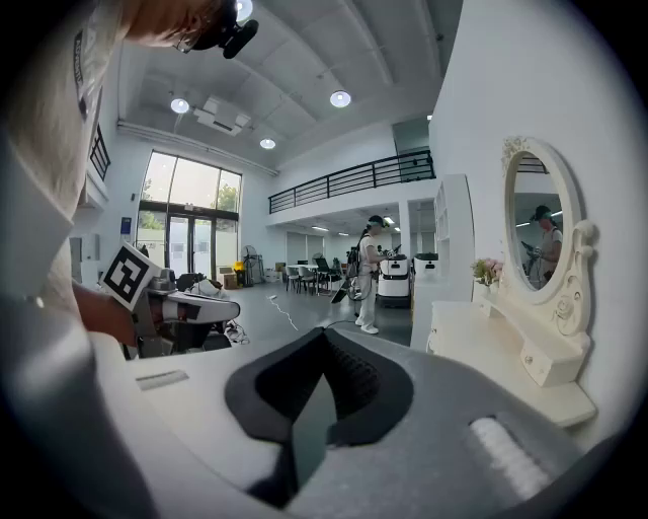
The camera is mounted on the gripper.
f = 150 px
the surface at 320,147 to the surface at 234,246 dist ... 4.68 m.
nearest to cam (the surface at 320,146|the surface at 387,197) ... The surface at 387,197.
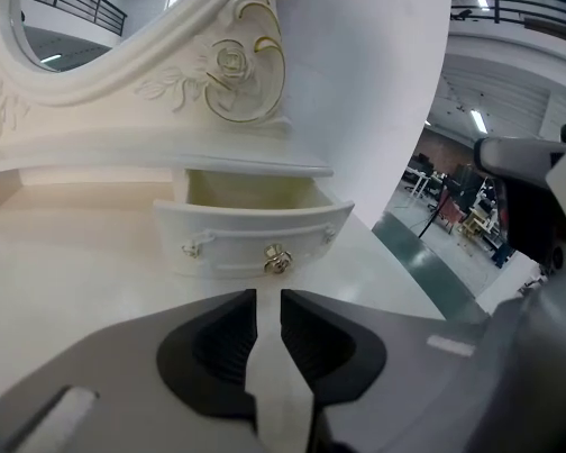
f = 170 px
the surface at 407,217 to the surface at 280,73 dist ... 3.78 m.
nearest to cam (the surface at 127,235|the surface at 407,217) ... The surface at 127,235.
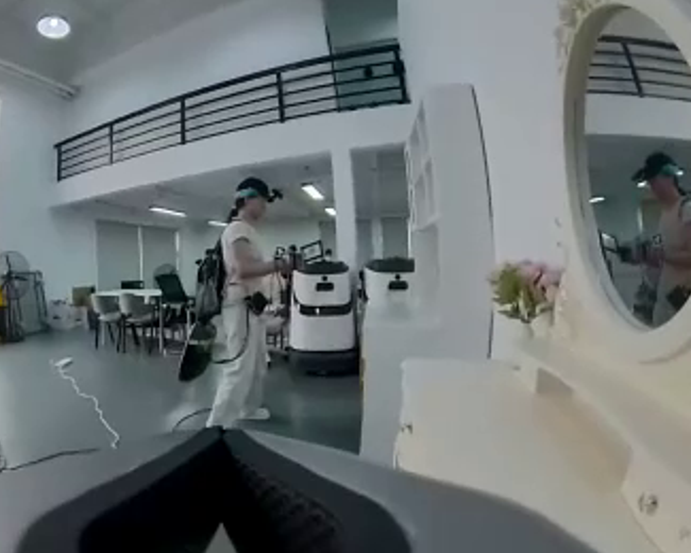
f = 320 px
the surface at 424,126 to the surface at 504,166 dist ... 0.52 m.
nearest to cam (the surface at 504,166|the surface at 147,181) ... The surface at 504,166.
